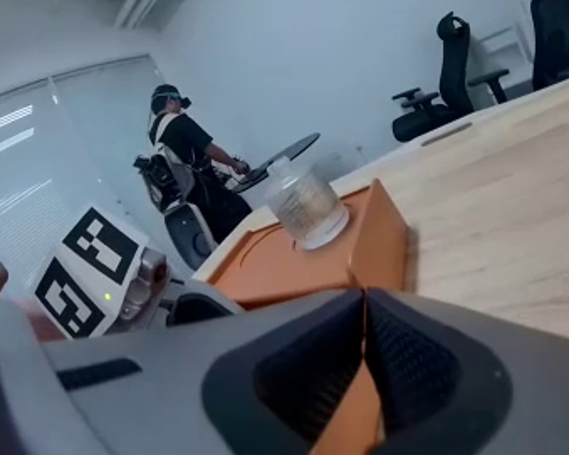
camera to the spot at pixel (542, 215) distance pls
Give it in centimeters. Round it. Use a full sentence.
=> The distance between the lens and the spot at pixel (542, 215) is 16 centimeters.
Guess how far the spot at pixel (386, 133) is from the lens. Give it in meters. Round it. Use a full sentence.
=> From the viewpoint of this photo, the spot at pixel (386, 133) is 1.92 meters away.
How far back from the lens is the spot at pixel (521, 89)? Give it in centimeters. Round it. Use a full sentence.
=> The z-distance from the camera to the spot at pixel (521, 89) is 87 centimeters.
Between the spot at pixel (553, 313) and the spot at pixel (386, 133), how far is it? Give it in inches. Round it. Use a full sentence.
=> The vector from the spot at pixel (386, 133) to the spot at pixel (553, 313) has a length of 83 inches.
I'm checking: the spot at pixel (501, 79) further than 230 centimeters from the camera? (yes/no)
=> No.
